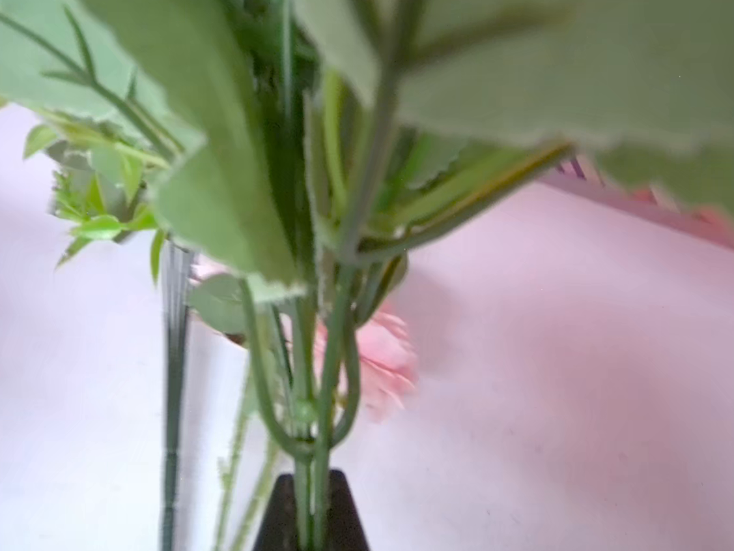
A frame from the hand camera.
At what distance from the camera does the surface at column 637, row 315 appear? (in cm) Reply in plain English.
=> Looking through the camera, the surface at column 637, row 315 is about 33.3 centimetres away.
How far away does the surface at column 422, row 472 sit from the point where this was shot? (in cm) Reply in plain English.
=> The surface at column 422, row 472 lies at roughly 26.7 centimetres from the camera.
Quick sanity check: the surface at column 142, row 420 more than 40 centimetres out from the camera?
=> nope
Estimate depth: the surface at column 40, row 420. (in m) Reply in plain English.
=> Seen from the camera, the surface at column 40, row 420 lies at a depth of 0.248 metres.
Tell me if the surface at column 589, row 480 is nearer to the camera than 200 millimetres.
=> nope
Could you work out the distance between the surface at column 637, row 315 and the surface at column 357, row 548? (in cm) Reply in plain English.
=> Straight-line distance, the surface at column 637, row 315 to the surface at column 357, row 548: 31.9 centimetres.
